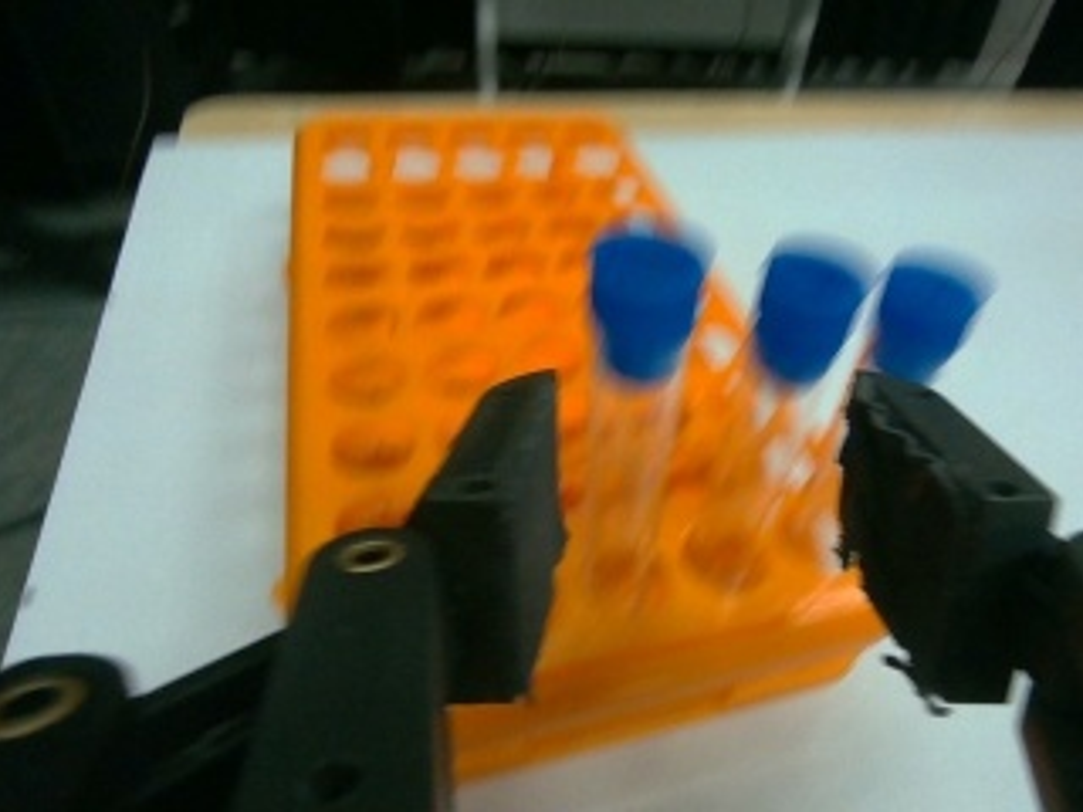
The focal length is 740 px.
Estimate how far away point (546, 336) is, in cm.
20.2
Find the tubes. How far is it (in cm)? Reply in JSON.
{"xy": [810, 312], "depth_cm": 10.8}
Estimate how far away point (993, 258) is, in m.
0.364
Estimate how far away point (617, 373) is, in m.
0.097
